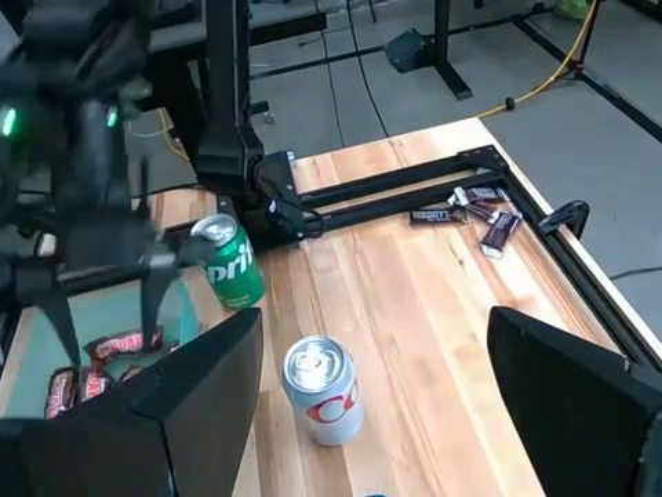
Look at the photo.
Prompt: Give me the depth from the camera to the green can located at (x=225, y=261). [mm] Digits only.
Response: 512

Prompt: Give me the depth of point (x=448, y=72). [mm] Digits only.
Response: 2500

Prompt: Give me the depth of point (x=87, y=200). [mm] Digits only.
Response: 336

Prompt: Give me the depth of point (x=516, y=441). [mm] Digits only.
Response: 435

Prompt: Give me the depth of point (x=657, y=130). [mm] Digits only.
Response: 1976

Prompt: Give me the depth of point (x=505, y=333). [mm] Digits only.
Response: 96

